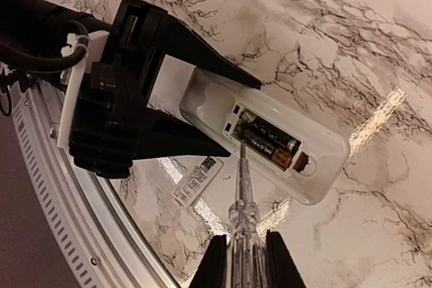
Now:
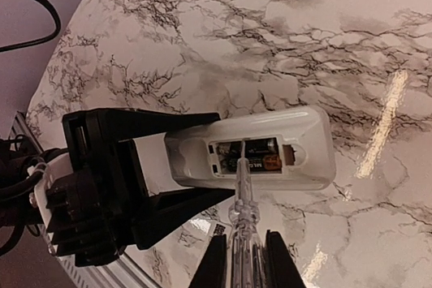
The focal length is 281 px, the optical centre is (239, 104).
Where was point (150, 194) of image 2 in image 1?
[148, 105]
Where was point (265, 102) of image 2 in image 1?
[300, 55]
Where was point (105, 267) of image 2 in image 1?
[69, 166]
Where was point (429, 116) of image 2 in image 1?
out of view
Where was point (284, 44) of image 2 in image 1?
[336, 9]
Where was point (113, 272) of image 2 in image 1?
[75, 174]
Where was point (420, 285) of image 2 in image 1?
[381, 284]
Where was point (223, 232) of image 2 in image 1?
[212, 166]
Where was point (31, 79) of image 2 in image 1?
out of view
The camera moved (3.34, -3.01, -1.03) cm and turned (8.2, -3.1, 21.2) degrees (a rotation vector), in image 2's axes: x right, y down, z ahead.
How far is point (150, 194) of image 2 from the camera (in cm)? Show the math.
Same point in image 1: (148, 105)
Lens distortion: too large to triangulate
Estimated depth ≈ 30.9 cm
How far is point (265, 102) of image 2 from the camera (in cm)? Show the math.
Same point in image 1: (300, 55)
Lens distortion: small
Without the rotation = (300, 55) rotated by (-8.2, 3.1, -21.2) degrees = (300, 73)
Disparity in x = 300 - 265 = 35 px
Pixels from centre = 300 - 239 = 61 px
Depth = (focal length * move right - pixels from centre * move ahead) / disparity = (281 * 3.34 - 61 * (-1.03)) / 35 = (938.54 - (-62.83)) / 35 = 1001.37 / 35 = 28.6 cm
